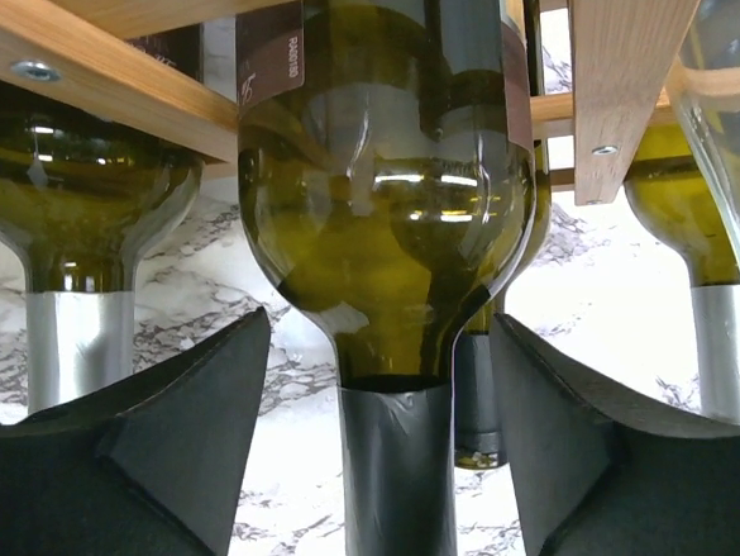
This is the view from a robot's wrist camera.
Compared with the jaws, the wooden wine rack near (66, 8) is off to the left.
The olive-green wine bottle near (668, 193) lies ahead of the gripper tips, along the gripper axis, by 2.4 in.
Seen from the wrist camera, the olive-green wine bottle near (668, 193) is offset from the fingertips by 4.4 in to the right.
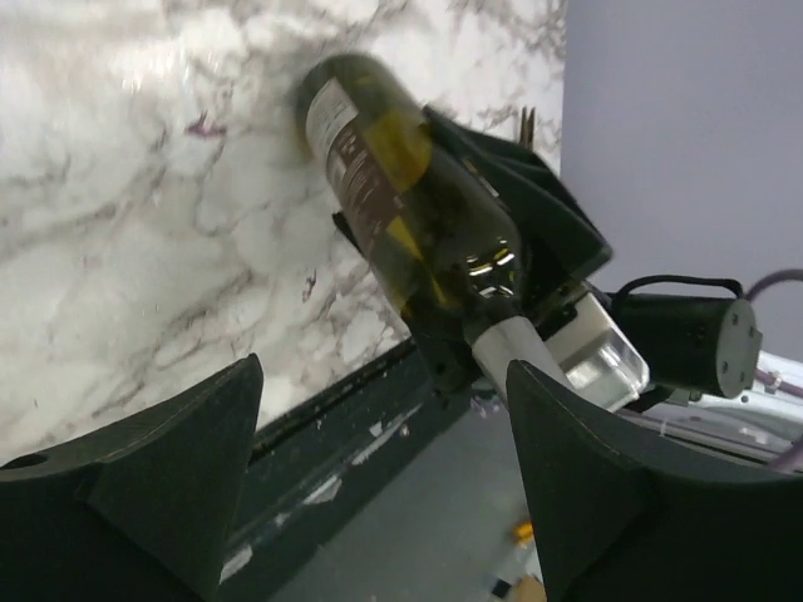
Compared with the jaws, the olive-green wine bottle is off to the right.
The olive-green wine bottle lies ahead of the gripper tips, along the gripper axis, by 3.3 in.
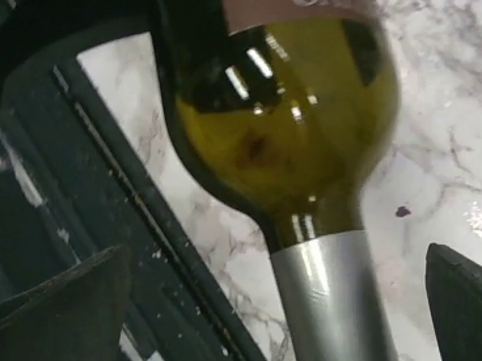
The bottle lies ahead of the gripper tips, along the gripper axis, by 0.8 in.
